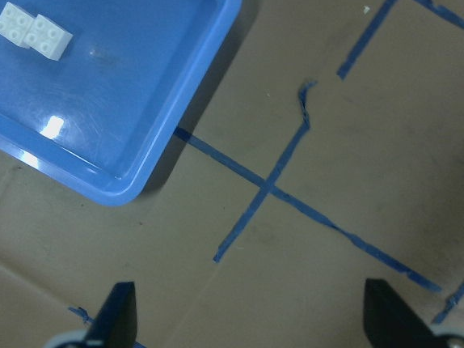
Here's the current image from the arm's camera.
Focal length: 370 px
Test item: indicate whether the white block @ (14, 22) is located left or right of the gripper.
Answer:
left
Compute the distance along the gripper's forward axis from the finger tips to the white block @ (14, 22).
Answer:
approx. 231 mm
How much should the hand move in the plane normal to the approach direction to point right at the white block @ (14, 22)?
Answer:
left 219 mm and up 170 mm
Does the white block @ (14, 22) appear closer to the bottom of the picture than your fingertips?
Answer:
no
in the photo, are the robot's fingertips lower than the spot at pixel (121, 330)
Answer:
no
